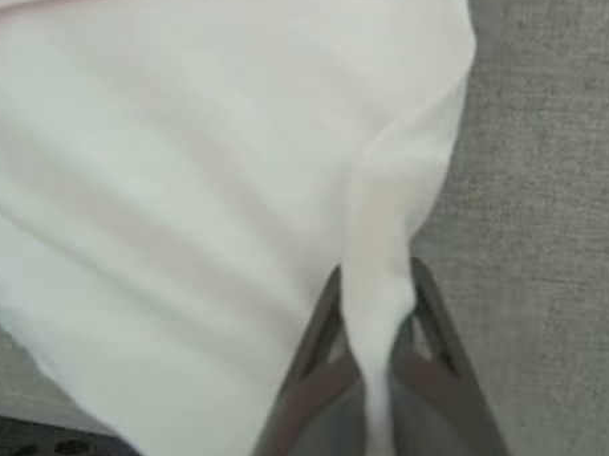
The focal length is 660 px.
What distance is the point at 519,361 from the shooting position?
0.13m

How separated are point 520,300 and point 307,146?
53mm

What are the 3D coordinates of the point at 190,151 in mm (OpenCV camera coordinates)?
(-24, -16, 139)

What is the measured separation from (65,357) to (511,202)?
0.10 m

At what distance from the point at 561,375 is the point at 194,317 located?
0.08 meters

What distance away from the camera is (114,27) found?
13.6cm

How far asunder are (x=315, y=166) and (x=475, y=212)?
1.32 inches

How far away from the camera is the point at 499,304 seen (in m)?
0.13

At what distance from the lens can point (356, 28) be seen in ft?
0.41

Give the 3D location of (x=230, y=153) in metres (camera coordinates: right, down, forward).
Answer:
(-0.015, -0.016, 0.137)

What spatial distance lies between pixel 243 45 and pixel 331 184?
0.03m

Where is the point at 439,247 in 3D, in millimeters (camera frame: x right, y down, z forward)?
(28, 4, 132)

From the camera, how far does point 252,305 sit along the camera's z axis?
0.463ft

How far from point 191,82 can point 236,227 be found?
0.03m

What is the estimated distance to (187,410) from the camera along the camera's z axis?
14.6cm

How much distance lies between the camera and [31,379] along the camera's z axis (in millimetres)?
161

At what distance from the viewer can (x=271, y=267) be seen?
139 millimetres

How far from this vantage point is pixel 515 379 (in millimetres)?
134
